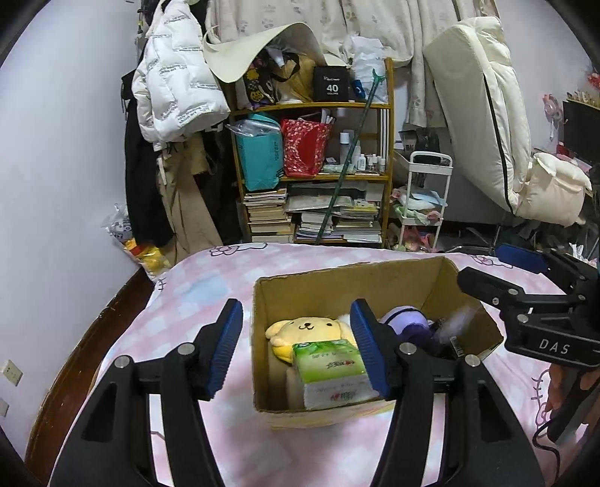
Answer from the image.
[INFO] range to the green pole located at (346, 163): 84.9 cm.
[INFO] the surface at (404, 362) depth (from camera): 6.5 cm.
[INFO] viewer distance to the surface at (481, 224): 122.4 cm.
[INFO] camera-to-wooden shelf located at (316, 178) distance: 96.7 cm.
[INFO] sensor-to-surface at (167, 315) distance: 35.0 cm.
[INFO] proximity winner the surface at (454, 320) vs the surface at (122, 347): The surface at (454, 320).
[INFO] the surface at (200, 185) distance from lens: 100.2 cm.
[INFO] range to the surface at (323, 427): 19.3 cm.
